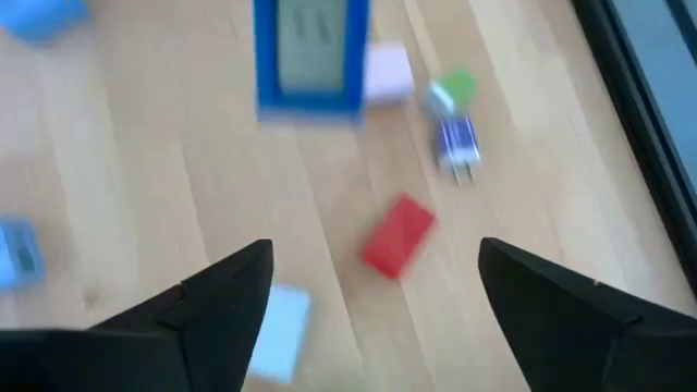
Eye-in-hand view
With a depth crop keeping only points closer than some threshold, which of the blue clock or the red block at (398, 237) could be kept while the other is removed? the blue clock
Trimming the image from the top edge downward, which of the blue clock or the red block at (398, 237) stays visible longer? the red block
If they were matching objects, which would take up more pixels in this wrist-camera shot, the red block at (398, 237) or the blue clock? the blue clock
If objects in the photo were listed from top to bottom, which of the red block at (398, 237) or the blue clock would come later? the red block
